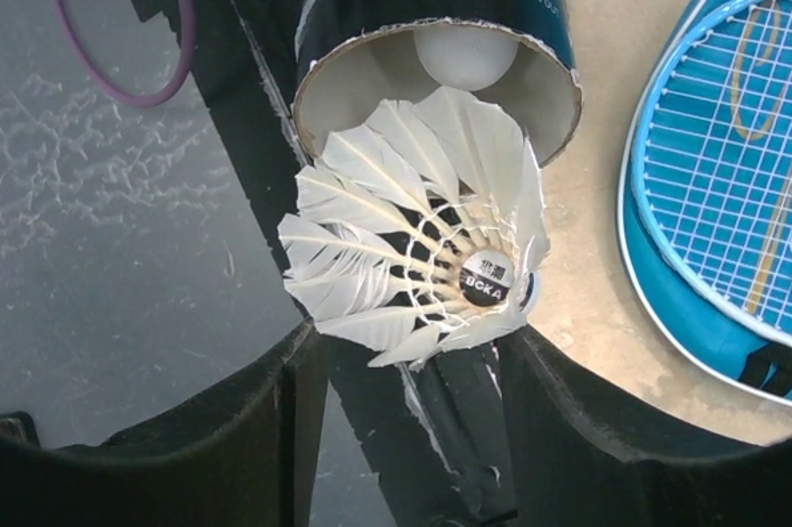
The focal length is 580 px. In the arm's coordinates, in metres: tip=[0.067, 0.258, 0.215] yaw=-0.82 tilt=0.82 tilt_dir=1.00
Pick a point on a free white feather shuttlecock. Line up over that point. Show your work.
Free white feather shuttlecock: at (414, 238)
Where the gripper would land: (413, 323)
Offset right in the picture ≈ 0.007 m
Offset up in the picture ≈ 0.024 m
Picture right, in the arm's axes = (cos(yaw), sin(yaw)) = (cos(-0.82), sin(-0.82)) = (0.682, -0.731)
Picture up, in the arm's axes = (-sin(yaw), cos(yaw)) = (0.731, 0.682)
Move = offset right * picture right + offset up * picture up = 0.007 * (0.682, -0.731) + 0.024 * (0.731, 0.682) = (0.022, 0.011) m
New position = tip + move = (0.067, 0.258) + (0.022, 0.011) = (0.089, 0.269) m
Length of the move = sqrt(0.022^2 + 0.011^2) = 0.025 m
Lined up before moving (within 0.02 m)? 0.025 >= 0.02, so no
